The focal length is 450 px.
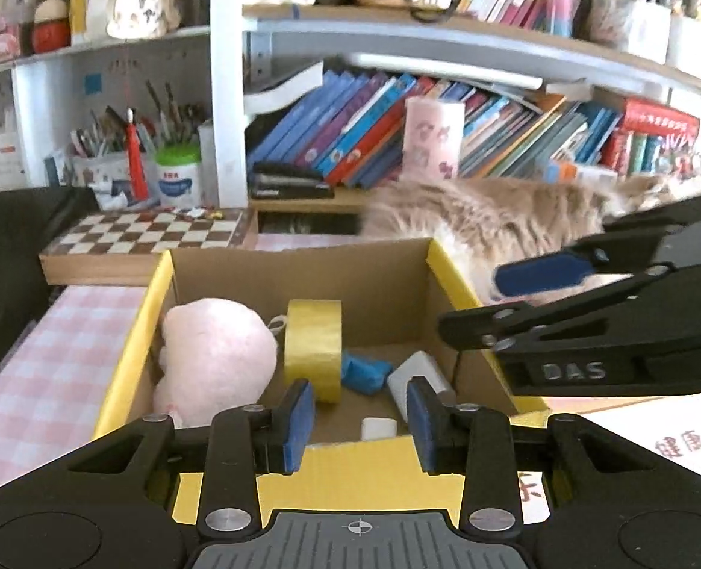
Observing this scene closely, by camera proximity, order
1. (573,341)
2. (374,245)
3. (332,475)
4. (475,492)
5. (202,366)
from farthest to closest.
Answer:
(374,245) → (202,366) → (332,475) → (573,341) → (475,492)

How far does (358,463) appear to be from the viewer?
20.1cm

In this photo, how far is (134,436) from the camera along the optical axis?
83 mm

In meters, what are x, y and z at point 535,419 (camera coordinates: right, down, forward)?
(0.095, 0.070, 0.211)

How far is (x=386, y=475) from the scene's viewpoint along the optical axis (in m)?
0.207

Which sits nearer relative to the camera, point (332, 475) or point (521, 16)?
point (332, 475)

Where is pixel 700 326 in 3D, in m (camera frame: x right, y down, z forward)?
(0.089, 0.011, 0.089)

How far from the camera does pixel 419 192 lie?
0.525 m

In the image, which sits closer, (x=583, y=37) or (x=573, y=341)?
(x=573, y=341)

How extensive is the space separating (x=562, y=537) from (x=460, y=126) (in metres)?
0.618

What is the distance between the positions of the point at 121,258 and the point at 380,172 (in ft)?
1.330

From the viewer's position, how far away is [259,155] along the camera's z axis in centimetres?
67.6

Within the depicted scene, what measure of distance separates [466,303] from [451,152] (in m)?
0.361

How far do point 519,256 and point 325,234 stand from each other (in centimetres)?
28.6

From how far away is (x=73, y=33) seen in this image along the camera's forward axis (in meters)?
0.523

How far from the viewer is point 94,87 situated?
2.541ft

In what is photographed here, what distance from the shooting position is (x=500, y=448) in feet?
0.262

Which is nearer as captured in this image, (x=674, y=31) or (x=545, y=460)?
(x=545, y=460)

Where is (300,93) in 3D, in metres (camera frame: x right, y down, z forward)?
(-0.071, -0.270, 0.595)

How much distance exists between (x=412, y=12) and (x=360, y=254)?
1.190 feet

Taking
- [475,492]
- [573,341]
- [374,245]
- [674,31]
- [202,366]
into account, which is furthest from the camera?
[674,31]

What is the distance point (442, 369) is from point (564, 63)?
2.158ft

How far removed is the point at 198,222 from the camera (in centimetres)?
56.9
